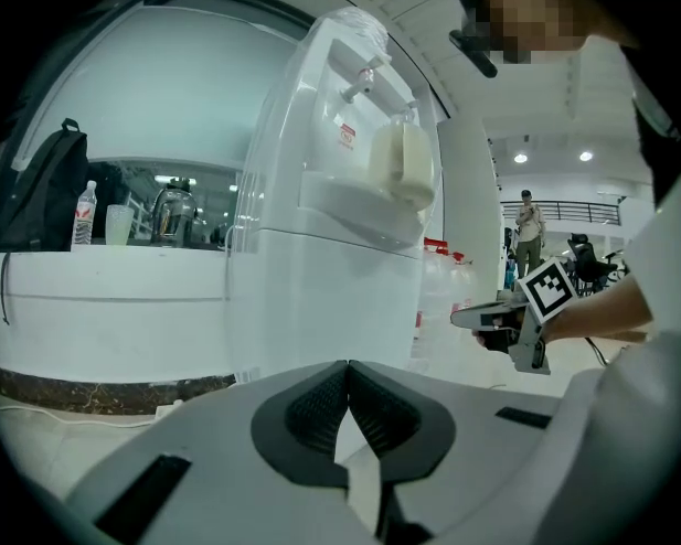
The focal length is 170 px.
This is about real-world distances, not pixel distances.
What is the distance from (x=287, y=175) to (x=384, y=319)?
0.208 metres

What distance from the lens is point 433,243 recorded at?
1.698 ft

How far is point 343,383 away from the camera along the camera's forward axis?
95mm

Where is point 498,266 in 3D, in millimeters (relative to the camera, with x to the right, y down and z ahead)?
(1050, -46, 859)

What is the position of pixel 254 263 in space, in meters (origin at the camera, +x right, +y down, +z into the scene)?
(-0.068, -0.008, 0.123)

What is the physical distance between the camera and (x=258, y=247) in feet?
0.400

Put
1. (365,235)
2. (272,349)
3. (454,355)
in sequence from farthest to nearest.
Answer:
(454,355) → (365,235) → (272,349)

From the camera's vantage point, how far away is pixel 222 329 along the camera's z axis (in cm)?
32.6

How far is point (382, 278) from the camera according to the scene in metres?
0.216

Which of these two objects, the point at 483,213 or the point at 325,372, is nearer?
the point at 325,372

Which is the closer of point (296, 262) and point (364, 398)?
point (364, 398)

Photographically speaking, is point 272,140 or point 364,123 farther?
point 364,123

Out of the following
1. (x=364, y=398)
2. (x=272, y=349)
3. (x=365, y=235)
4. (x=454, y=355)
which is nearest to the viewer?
(x=364, y=398)

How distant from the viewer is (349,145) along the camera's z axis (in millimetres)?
205

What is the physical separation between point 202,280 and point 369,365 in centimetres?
38.1

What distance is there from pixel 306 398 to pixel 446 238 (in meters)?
1.411

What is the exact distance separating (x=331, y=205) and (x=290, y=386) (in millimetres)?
142

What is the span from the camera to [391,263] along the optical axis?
228mm

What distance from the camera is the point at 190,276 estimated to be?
0.288 meters

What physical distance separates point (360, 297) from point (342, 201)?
10.6 centimetres

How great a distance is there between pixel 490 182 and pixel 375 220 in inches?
54.92

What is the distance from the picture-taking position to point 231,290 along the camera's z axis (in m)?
0.330

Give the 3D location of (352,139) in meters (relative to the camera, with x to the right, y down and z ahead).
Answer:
(0.017, -0.197, 0.209)
